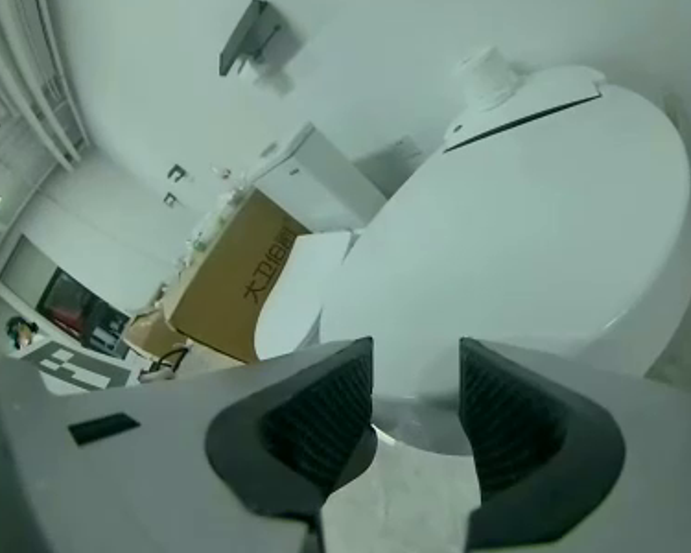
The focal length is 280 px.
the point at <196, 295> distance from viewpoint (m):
1.02
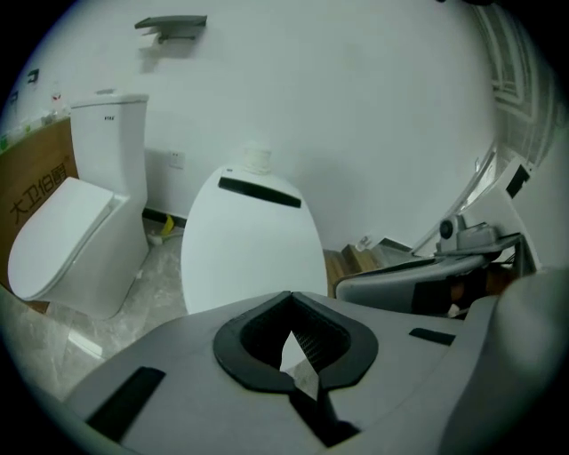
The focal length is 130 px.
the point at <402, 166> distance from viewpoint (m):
0.66
